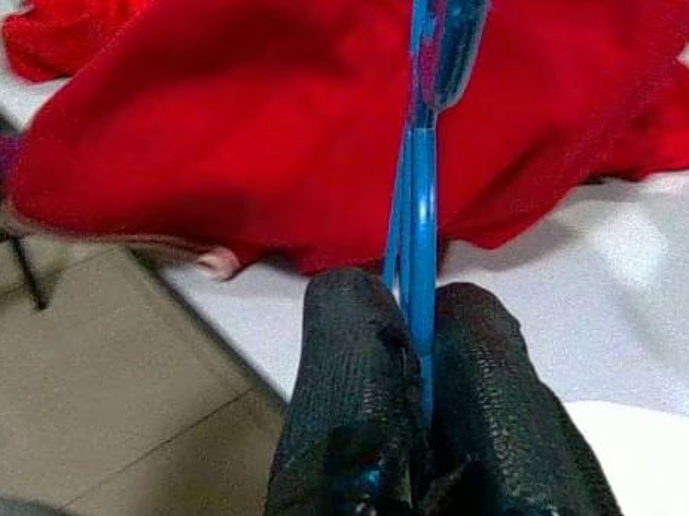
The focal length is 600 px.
Operator: Pick the nearer of the point at (369,406) and the point at (609,280).
Robot: point at (369,406)
Operator: What's the distance from my viewpoint to the point at (314,6) in mm?
Robot: 233
Operator: Please determine how far apart the point at (609,280) and the point at (680,313) are. Use mm.
Robot: 36
Operator: I want to know how far the point at (369,406) is from the point at (146,197). Use mm.
Robot: 231
